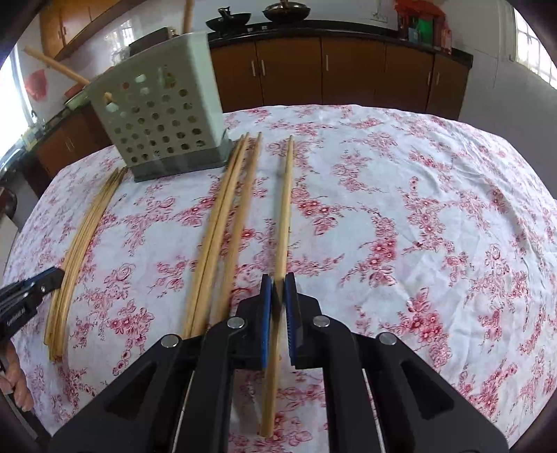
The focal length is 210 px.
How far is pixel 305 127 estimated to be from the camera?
25.6 cm

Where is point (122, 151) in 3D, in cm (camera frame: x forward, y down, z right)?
(18.8, -8.6, -17.9)

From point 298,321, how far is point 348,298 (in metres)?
0.055

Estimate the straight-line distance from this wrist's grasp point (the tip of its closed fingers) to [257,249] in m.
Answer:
0.032

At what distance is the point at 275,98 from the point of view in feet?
3.875

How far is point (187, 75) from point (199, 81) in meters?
0.013

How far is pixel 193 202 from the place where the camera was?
185 millimetres

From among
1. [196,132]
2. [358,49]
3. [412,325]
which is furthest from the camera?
[358,49]

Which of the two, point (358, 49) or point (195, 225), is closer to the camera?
point (195, 225)

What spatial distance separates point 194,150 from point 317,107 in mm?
206

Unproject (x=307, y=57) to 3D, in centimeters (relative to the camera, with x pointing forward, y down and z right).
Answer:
(96.0, -98.0, 17.0)

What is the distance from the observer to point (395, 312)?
0.109 m

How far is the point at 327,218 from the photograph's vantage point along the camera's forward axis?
159 mm

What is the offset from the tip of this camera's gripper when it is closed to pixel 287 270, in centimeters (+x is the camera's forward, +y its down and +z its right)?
(0.7, -0.8, 0.5)

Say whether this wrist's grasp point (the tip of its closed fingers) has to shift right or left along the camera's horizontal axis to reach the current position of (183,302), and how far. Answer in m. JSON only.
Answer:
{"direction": "left", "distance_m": 0.063}

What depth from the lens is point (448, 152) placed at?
214 millimetres

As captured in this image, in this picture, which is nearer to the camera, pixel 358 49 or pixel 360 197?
pixel 360 197

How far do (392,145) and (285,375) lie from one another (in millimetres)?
257

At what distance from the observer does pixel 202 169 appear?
0.709 feet

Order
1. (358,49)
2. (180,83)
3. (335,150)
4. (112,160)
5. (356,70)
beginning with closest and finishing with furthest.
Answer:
(180,83) → (335,150) → (112,160) → (358,49) → (356,70)

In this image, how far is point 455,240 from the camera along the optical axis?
132mm

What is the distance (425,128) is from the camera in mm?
258

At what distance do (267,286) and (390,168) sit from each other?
0.174 metres

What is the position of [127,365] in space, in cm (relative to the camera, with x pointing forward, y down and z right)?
(9.6, 9.5, -10.3)

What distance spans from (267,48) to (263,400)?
138.6 cm

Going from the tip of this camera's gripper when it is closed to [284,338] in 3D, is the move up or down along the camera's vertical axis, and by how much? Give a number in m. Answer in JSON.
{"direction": "down", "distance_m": 0.026}

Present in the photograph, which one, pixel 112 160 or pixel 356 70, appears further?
pixel 356 70
